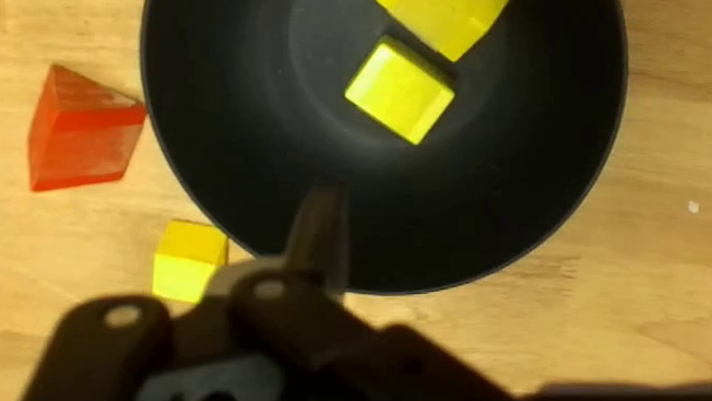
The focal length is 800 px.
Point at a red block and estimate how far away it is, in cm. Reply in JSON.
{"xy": [85, 128], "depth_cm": 33.4}
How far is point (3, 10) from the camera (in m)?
0.347
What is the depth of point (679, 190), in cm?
35.5
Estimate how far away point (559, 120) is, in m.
0.311
